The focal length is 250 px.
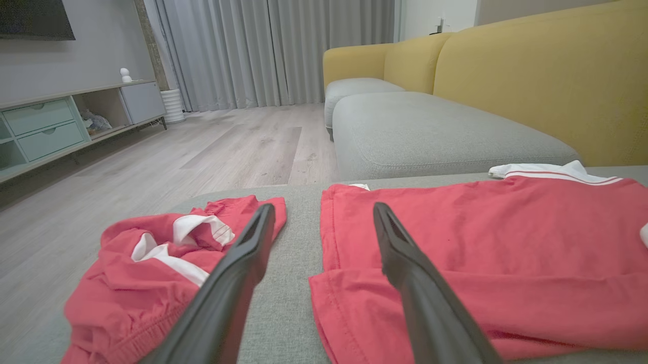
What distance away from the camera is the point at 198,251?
0.747 ft

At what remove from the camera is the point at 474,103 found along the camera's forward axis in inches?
42.54

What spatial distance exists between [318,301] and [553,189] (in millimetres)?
332

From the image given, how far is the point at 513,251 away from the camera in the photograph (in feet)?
0.750

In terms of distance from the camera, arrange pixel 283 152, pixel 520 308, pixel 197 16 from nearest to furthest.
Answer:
pixel 520 308
pixel 283 152
pixel 197 16

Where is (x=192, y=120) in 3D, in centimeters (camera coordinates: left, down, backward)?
(160.4, -88.2, -298.9)

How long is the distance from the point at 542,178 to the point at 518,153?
29.2cm

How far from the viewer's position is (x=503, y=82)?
889 mm

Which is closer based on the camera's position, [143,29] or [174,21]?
[143,29]

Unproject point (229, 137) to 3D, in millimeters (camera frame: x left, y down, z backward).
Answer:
(829, -485, -2152)

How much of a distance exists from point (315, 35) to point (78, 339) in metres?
3.718

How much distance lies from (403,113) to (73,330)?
0.916 m

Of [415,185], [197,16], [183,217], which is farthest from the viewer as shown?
[197,16]

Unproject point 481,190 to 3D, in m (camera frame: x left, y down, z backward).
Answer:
(-0.212, -0.002, -0.329)

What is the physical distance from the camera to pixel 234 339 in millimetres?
64

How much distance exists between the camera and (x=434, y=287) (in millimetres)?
70

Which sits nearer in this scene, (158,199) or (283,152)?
(158,199)

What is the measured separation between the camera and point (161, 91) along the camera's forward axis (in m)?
2.783

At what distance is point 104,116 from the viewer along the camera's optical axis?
2076mm

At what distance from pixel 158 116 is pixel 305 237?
113.03 inches

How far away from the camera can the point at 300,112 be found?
117.58 inches

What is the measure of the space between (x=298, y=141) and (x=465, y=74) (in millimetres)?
1166
